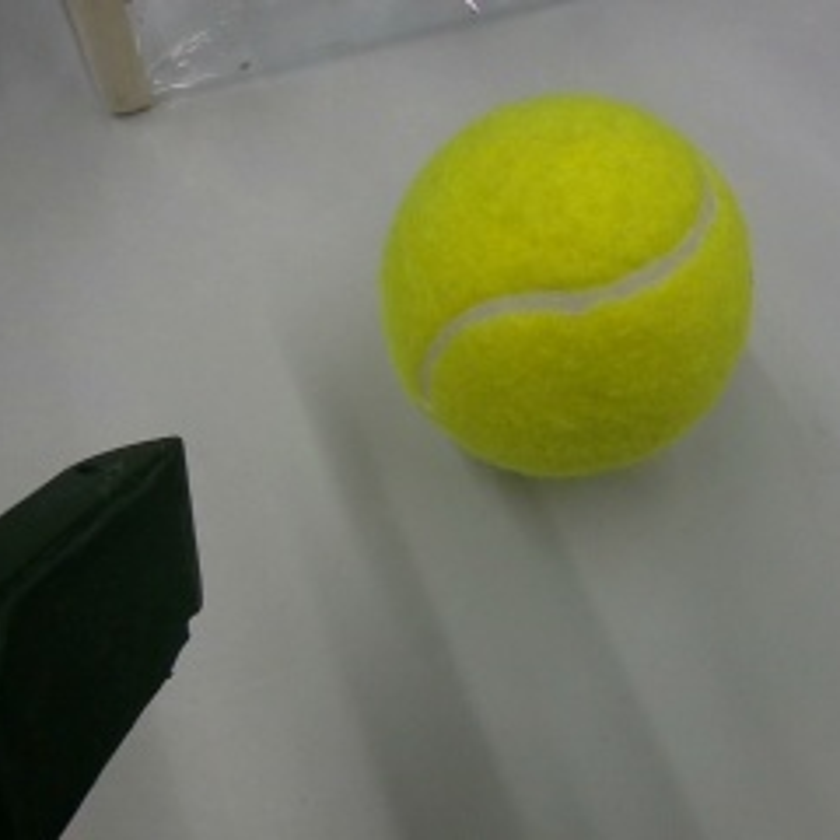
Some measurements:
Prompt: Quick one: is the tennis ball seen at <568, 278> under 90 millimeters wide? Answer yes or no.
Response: yes

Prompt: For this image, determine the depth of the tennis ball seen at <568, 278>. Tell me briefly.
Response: Measured from the camera, the tennis ball seen at <568, 278> is 0.108 meters away.

